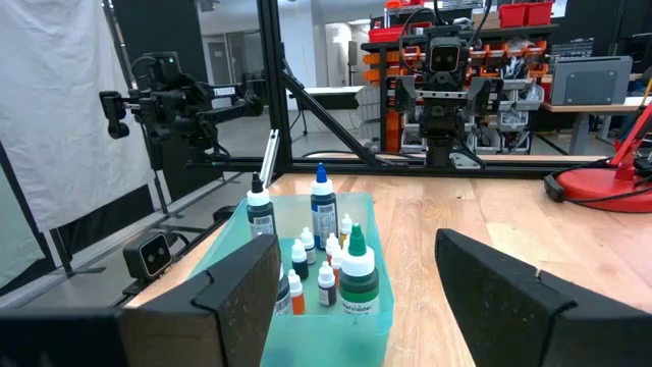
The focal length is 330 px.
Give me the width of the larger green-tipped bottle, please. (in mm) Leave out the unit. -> 27
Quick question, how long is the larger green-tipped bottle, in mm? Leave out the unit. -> 71
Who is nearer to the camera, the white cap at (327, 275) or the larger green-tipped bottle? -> larger green-tipped bottle
